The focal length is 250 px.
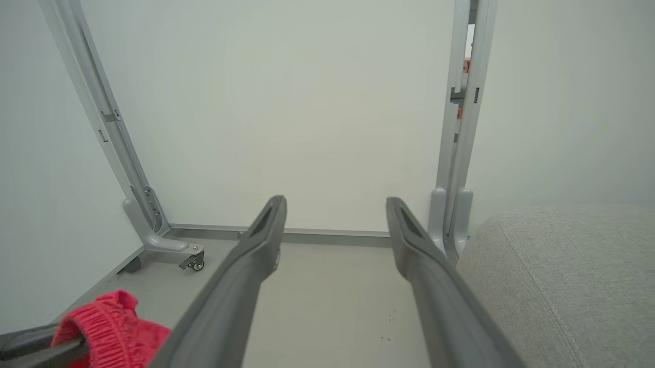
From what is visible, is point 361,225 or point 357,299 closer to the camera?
point 357,299

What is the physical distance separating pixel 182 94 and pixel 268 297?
617mm

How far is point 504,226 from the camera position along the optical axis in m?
0.382

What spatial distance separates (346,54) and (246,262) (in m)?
0.611

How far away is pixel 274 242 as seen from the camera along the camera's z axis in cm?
9.0

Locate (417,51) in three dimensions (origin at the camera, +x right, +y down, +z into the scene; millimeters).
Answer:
(207, -299, 561)

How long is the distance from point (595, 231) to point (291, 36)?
0.656m

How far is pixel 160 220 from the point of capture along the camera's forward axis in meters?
0.913

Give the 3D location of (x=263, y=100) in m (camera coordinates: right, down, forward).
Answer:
(-0.166, -0.223, 0.669)

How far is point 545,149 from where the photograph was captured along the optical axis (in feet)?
1.947

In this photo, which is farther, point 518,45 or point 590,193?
point 590,193

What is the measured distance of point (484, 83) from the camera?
56.1 cm

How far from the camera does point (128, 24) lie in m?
0.637

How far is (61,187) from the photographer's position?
0.588 m

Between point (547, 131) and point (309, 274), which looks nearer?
point (547, 131)

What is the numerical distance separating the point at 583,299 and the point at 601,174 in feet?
1.851

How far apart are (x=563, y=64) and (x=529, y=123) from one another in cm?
13.5

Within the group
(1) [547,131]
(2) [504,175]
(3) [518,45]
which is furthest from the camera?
(2) [504,175]

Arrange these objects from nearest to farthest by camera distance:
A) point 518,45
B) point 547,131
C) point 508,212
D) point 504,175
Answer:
point 508,212
point 518,45
point 547,131
point 504,175

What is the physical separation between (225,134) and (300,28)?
0.353 m

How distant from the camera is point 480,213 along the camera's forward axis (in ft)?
2.286

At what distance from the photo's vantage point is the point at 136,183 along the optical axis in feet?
2.678

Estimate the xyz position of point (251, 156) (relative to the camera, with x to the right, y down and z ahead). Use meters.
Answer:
(-0.223, -0.081, 0.749)
